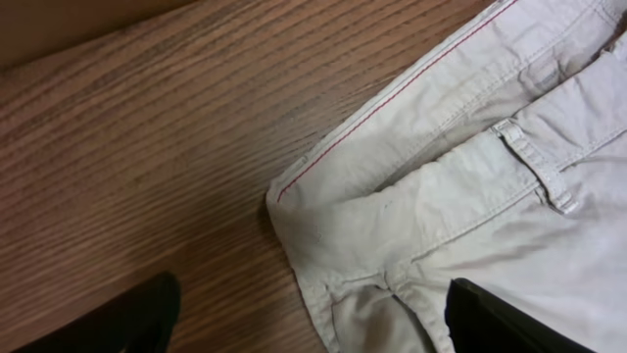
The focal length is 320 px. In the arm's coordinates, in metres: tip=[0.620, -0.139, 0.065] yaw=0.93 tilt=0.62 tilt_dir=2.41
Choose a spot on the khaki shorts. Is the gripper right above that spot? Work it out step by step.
Khaki shorts: at (462, 184)
Where the gripper would land: (304, 265)
Gap right in the image ≈ 0.083 m
Gap up in the image ≈ 0.042 m
Image right, in the arm's axes = (cos(yaw), sin(yaw)) = (cos(0.93), sin(0.93)) = (0.598, 0.802)
Image up, in the arm's axes = (-sin(yaw), cos(yaw)) = (-0.802, 0.598)
Move = gap right * image right + gap up * image up = 0.083 * (0.598, 0.802) + 0.042 * (-0.802, 0.598) = (0.016, 0.092) m
New position = tip + move = (0.620, -0.139) + (0.016, 0.092) = (0.636, -0.047) m
Length of the move = sqrt(0.016^2 + 0.092^2) = 0.093 m
Lined up (within 0.02 m)? 0.093 >= 0.02, so no
